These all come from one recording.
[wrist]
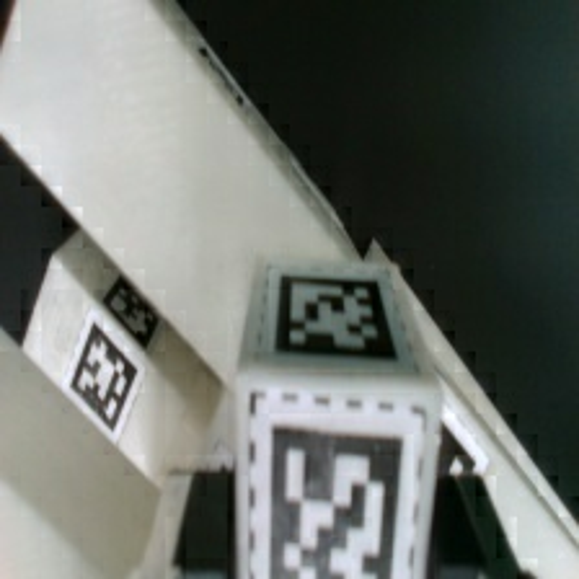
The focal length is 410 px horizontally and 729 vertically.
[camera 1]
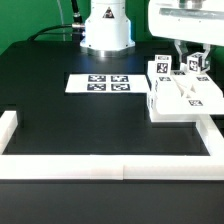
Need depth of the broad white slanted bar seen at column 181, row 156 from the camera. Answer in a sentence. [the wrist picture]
I'd say 0.138 m.
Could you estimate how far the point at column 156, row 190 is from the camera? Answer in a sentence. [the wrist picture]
That's 0.140 m.
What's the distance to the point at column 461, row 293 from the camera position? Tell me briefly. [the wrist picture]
Estimated at 0.202 m.
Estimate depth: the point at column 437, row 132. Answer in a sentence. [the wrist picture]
The camera is 0.190 m from the point at column 437, row 132.
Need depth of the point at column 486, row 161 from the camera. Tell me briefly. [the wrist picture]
Somewhere near 0.193 m.
